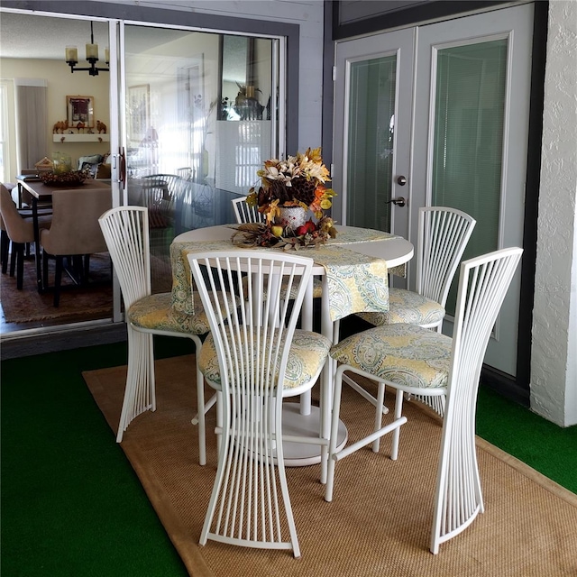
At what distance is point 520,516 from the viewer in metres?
2.43

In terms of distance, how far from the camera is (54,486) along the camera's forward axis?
2641 millimetres

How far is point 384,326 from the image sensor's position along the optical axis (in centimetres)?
257

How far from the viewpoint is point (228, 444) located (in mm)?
2414

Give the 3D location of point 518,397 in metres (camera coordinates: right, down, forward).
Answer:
(1.18, 0.56, 3.45)

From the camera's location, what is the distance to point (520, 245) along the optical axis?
3.40m

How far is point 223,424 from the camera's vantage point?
2.21 meters

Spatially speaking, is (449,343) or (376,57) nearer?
(449,343)

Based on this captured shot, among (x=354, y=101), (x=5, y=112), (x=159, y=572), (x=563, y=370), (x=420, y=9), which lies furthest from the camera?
(x=5, y=112)

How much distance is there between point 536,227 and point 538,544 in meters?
1.55

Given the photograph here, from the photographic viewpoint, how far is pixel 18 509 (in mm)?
2477

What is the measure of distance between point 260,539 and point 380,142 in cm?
282

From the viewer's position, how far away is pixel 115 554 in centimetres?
221

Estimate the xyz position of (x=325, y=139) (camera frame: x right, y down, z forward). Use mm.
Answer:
(257, -1050, 4750)

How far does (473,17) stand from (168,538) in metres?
2.92

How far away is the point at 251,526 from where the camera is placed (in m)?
2.34

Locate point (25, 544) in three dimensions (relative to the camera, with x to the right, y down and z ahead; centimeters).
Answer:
(-89, 86, 227)

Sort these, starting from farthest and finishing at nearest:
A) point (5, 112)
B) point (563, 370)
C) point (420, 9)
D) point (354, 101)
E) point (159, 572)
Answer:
1. point (5, 112)
2. point (354, 101)
3. point (420, 9)
4. point (563, 370)
5. point (159, 572)

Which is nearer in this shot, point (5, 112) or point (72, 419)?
point (72, 419)

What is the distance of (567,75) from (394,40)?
1.40 meters

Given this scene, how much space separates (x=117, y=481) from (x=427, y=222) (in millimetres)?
1821

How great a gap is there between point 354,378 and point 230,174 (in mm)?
1712
